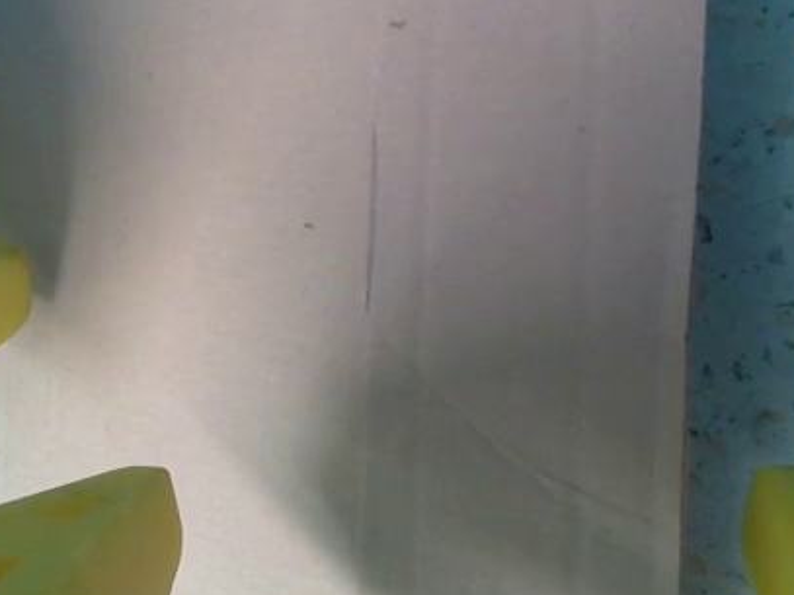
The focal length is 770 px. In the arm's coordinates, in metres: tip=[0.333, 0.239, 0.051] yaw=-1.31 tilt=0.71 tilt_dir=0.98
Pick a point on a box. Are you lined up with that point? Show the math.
Box: at (348, 233)
Where the gripper would land if lowered vertically: (465, 500)
Offset right in the picture ≈ -0.016 m
Offset up in the picture ≈ 0.034 m
Picture right, in the arm's axes = (cos(yaw), sin(yaw)) = (cos(-1.31), sin(-1.31)) = (0.258, -0.966)
Picture up, in the arm's axes = (-sin(yaw), cos(yaw)) = (0.966, 0.258)
Move = offset right × picture right + offset up × picture up = -0.016 × (0.258, -0.966) + 0.034 × (0.966, 0.258) = (0.029, 0.024) m
Target = tip + move = (0.333, 0.239) + (0.029, 0.024) = (0.362, 0.263) m
Length of the move = √(0.029² + 0.024²) = 0.038 m
Lined up (within 0.02 m)? 0.038 ≥ 0.02, so no
